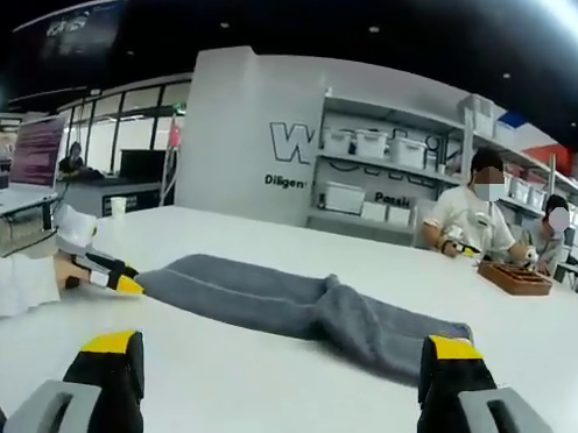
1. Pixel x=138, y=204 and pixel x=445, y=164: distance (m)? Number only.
3.63
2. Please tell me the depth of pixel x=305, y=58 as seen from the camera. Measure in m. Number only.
2.63
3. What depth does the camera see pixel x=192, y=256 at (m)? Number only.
0.59
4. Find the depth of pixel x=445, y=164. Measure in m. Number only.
2.48
